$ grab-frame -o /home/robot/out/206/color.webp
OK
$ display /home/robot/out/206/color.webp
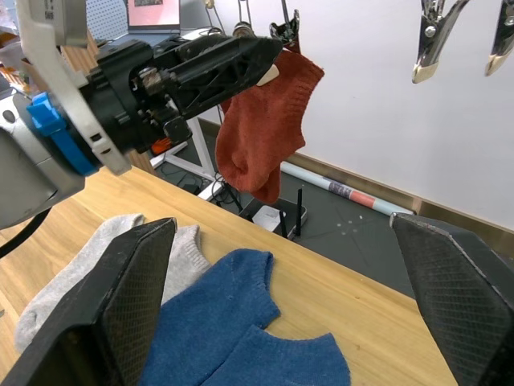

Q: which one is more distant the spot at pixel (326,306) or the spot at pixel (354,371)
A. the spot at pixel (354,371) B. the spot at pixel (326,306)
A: B
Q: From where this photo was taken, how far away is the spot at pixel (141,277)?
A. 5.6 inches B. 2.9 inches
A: B
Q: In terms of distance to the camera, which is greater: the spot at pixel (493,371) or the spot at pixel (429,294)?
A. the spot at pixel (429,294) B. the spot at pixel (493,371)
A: A
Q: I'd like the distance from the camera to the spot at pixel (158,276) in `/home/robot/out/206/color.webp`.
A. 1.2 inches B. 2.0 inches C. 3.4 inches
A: C
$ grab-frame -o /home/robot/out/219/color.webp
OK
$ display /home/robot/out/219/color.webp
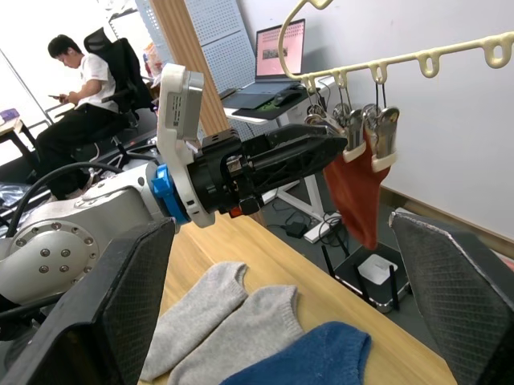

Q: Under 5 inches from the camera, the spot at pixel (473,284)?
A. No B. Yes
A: B
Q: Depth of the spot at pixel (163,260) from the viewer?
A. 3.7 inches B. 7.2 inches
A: A
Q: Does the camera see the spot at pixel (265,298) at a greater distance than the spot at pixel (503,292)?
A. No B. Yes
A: B
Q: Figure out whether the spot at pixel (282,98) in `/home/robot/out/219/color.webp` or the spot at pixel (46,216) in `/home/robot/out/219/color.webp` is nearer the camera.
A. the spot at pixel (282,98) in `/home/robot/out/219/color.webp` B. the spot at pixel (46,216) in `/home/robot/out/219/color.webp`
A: B
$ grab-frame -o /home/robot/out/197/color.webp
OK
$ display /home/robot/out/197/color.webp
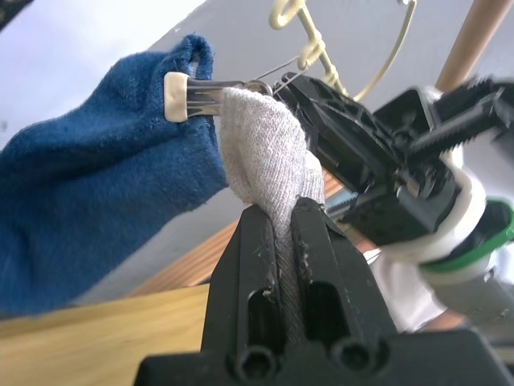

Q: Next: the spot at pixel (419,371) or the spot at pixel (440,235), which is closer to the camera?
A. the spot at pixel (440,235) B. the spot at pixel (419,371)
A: B
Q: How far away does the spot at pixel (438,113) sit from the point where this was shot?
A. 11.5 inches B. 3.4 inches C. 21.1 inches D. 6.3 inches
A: D
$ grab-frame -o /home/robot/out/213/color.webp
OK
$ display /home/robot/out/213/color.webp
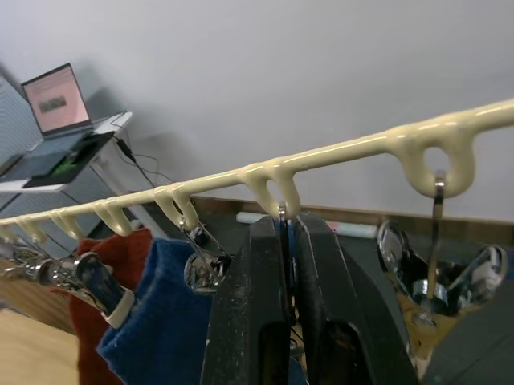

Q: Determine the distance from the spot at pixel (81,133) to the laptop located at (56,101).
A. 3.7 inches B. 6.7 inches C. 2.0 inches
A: B
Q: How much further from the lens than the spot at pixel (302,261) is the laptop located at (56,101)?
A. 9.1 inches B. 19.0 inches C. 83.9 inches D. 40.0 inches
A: D
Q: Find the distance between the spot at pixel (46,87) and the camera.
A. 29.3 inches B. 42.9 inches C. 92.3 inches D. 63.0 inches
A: B
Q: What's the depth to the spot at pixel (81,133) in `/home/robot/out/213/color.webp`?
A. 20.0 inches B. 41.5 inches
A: B
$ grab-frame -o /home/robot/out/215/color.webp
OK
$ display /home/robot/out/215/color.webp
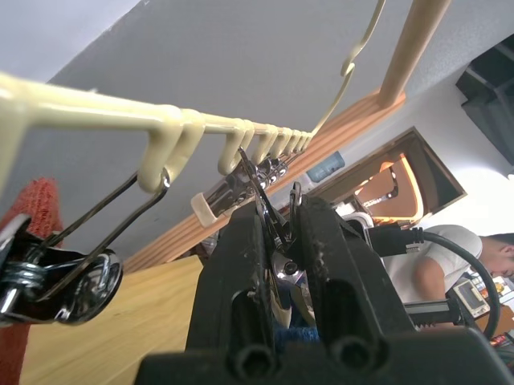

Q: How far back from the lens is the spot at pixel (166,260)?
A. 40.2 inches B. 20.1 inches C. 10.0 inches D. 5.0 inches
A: B
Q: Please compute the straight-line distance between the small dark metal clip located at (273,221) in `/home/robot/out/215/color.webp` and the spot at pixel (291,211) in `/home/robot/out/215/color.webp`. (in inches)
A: 0.3 inches
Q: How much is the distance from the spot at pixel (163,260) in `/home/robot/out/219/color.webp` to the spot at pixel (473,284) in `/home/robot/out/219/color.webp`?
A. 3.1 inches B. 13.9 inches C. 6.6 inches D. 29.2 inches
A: A
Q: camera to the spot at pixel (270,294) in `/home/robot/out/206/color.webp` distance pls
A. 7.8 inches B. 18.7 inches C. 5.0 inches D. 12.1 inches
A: D
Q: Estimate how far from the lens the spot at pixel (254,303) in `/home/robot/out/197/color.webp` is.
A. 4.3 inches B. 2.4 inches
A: B
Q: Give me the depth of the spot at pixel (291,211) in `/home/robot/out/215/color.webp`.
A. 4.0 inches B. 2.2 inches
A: A
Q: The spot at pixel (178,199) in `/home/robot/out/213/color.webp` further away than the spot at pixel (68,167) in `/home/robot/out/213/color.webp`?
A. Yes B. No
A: B
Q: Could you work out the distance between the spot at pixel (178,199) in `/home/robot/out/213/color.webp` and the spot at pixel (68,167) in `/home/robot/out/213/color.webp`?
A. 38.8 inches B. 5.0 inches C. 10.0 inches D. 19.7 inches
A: A
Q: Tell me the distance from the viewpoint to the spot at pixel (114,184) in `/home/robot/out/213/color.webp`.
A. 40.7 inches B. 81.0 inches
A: A
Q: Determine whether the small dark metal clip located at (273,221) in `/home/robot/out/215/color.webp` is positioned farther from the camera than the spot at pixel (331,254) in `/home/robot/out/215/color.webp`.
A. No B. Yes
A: B
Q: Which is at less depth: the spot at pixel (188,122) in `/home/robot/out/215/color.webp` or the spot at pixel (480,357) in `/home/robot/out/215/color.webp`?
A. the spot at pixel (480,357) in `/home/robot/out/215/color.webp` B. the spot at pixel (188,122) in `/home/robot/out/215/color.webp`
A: A
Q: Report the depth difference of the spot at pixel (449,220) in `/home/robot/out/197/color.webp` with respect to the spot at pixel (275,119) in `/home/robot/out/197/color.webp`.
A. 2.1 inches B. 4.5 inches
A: A
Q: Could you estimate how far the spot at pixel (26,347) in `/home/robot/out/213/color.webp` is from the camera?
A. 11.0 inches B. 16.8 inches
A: B
